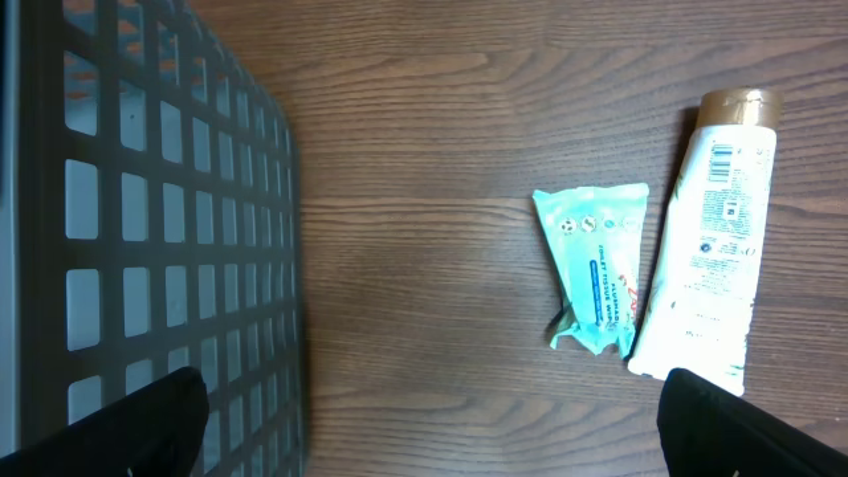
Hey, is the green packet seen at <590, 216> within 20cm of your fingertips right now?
No

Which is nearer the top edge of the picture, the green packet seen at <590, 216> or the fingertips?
The green packet seen at <590, 216> is nearer the top of the picture than the fingertips.

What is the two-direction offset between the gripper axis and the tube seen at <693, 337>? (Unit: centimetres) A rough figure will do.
Shift 19cm right and 12cm down.

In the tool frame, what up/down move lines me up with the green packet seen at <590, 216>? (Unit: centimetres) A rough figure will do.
Go 5cm down.

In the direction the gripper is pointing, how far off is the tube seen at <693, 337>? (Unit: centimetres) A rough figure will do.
Still 17cm.

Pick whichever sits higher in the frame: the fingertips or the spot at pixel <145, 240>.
In the frame, the spot at pixel <145, 240> appears higher than the fingertips.

